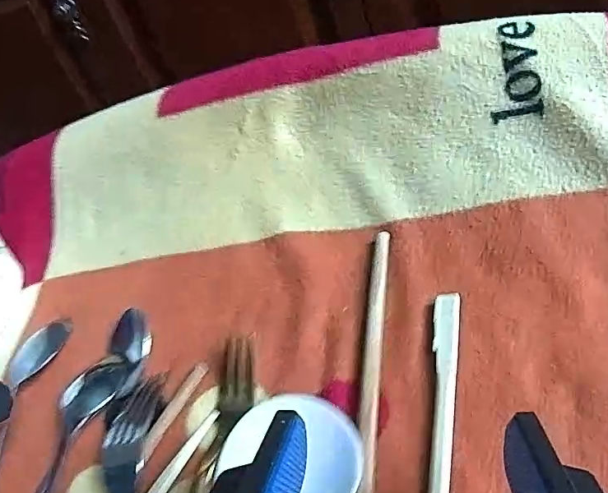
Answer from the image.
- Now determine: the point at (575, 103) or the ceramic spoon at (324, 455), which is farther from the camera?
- It's the point at (575, 103).
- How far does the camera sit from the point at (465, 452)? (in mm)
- Around 151 mm.
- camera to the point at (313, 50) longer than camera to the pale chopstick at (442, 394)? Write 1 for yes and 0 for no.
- 1
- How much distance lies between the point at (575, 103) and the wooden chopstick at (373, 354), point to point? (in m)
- 0.144 m
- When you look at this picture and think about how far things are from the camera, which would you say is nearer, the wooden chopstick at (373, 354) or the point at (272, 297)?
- The wooden chopstick at (373, 354) is closer.
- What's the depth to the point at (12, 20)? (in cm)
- Somewhere near 68.7 cm.
